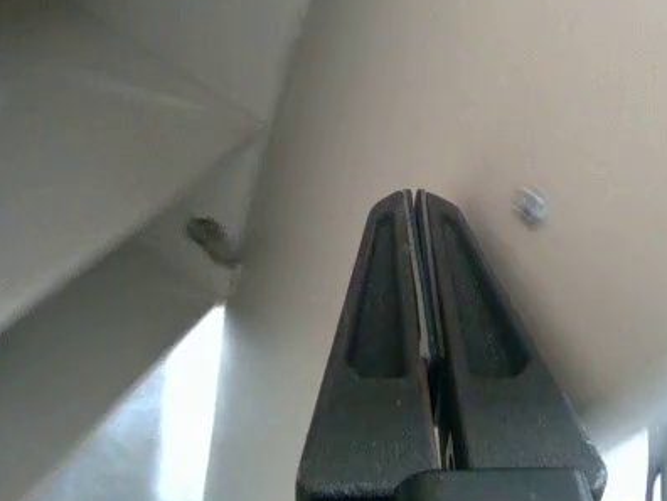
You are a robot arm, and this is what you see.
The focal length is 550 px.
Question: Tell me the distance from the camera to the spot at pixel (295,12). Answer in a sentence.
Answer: Along the camera's viewing axis, the spot at pixel (295,12) is 410 mm out.

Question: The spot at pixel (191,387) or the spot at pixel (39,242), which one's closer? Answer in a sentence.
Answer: Looking at the spot at pixel (39,242) and the spot at pixel (191,387), what sits nearer the lens is the spot at pixel (39,242).

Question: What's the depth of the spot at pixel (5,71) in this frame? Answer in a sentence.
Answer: In this image, the depth of the spot at pixel (5,71) is roughly 439 mm.

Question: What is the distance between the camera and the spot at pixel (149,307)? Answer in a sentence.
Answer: The distance between the lens and the spot at pixel (149,307) is 664 mm.

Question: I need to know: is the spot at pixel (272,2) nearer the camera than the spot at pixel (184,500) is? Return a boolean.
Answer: True

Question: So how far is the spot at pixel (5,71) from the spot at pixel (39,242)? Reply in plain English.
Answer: Straight-line distance, the spot at pixel (5,71) to the spot at pixel (39,242): 172 mm.

